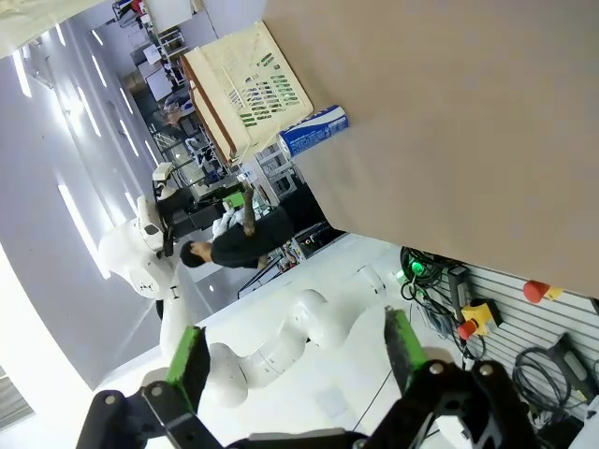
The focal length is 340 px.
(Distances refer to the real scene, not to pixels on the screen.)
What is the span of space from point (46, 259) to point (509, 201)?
2898 mm

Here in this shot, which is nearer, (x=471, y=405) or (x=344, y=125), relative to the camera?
(x=471, y=405)

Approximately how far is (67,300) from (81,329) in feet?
0.847

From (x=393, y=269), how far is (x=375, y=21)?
0.717 metres

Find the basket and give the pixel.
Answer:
(248, 88)

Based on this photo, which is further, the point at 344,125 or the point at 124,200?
the point at 124,200

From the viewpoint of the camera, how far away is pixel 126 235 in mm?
619

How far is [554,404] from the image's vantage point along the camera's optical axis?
57.0 cm

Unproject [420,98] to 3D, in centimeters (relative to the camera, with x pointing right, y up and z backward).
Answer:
(15.7, 17.2, -39.0)

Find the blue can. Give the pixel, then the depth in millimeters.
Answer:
[314, 130], 580 millimeters

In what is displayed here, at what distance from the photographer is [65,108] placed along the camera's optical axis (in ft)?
11.568

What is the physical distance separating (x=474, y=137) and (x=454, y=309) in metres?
0.599

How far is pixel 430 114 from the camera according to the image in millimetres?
391

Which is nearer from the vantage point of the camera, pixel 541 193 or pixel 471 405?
pixel 471 405

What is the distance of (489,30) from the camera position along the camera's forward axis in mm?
233

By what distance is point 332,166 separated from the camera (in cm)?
81.3

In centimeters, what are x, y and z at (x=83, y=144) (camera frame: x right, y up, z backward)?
(-296.3, 119.7, -382.2)

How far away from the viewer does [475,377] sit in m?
0.090

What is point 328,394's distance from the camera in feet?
5.409
